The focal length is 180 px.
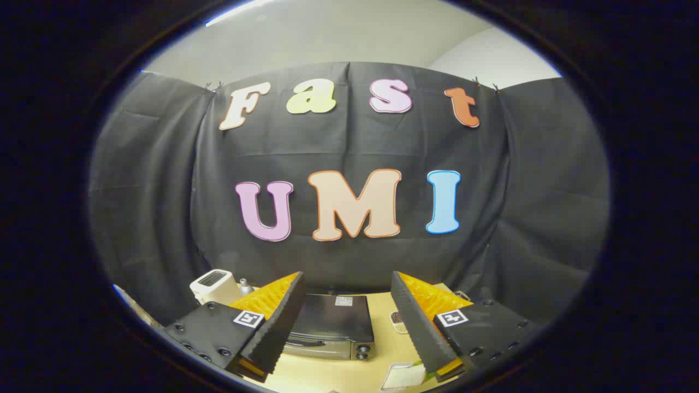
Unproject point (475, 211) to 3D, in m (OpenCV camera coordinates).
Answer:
(0.559, 0.041, 0.686)

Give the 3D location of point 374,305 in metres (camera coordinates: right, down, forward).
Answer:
(0.091, 0.503, 0.651)

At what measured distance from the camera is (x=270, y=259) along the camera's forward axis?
72.4cm

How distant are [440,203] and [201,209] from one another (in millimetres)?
1181

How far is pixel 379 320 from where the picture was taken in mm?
544

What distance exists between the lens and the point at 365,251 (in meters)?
0.713

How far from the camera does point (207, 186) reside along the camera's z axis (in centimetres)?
68.9

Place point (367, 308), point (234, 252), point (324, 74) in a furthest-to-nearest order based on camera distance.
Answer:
1. point (234, 252)
2. point (324, 74)
3. point (367, 308)

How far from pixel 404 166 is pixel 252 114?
75.9cm

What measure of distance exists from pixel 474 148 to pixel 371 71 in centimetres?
64.4

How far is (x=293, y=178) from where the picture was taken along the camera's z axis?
0.675 meters

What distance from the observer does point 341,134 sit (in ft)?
2.131

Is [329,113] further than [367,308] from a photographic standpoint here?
Yes

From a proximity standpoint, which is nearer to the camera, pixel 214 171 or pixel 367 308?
pixel 367 308

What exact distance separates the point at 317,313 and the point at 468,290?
2.955ft

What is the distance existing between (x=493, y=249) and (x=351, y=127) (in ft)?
3.282

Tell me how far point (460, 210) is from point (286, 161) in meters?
0.772

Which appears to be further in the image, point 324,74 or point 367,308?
point 324,74

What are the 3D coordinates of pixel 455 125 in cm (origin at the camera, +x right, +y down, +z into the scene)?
(46.3, -40.7, 64.3)

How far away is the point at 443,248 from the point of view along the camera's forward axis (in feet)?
2.344

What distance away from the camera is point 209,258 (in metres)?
0.728

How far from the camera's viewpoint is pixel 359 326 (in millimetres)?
337

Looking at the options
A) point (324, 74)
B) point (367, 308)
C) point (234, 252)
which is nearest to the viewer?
point (367, 308)
